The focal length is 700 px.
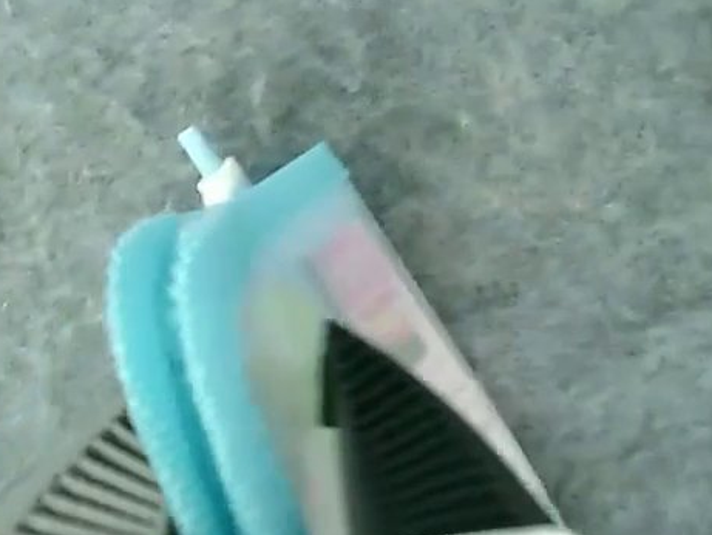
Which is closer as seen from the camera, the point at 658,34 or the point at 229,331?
the point at 229,331

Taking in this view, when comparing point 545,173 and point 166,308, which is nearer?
point 166,308

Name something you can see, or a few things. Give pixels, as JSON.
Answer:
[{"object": "pouch", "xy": [247, 303]}]

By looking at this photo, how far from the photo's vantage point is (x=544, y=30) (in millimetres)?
174

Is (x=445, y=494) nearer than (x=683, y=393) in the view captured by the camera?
Yes

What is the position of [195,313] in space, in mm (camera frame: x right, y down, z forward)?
(-22, 6, 93)

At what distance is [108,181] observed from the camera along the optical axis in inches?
6.59

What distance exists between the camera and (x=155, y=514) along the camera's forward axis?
8.6 cm

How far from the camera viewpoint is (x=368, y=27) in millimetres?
170

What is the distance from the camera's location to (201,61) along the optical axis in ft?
0.55

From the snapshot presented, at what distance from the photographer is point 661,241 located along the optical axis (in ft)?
0.60

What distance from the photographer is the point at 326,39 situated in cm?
16.9

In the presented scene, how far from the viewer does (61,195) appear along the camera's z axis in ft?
0.55

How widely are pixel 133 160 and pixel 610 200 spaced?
119 millimetres

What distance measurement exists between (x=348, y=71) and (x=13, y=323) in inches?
4.05

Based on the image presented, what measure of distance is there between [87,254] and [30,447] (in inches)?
2.01

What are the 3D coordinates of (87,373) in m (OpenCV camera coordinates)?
(-0.067, 0.026, 0.171)

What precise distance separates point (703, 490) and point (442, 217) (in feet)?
0.34
